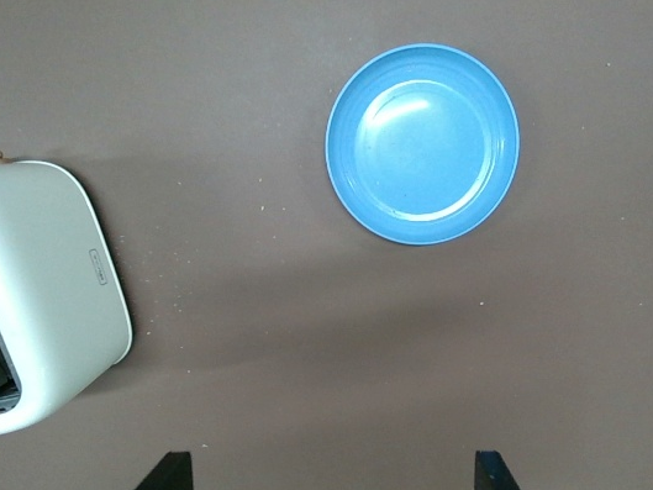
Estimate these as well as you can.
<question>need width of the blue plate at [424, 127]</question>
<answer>0.198 metres wide.</answer>
